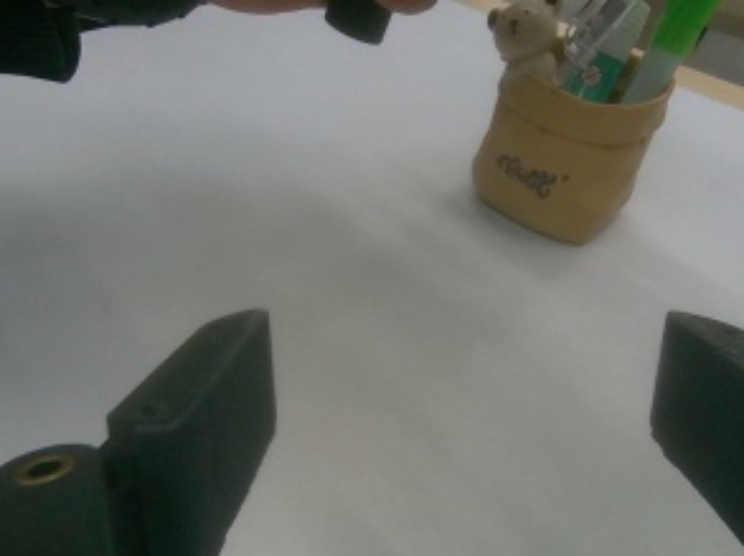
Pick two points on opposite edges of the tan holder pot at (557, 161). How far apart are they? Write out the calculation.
True span ≈ 7.4 cm
Edge pixels: (492, 114), (636, 172)
Span in pixels = sqrt((636 - 492)^2 + (172 - 114)^2) = 155 px
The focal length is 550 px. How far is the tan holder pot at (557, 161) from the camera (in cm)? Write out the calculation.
Distance = focal length * true span / span in pixels = 550 * 7.4 / 155 = 26.3 cm
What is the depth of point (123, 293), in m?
0.25
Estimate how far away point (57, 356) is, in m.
0.22
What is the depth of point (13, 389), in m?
0.21
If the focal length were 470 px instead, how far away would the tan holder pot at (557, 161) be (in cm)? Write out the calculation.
Distance = focal length * true span / span in pixels = 470 * 7.4 / 155 = 22.4 cm
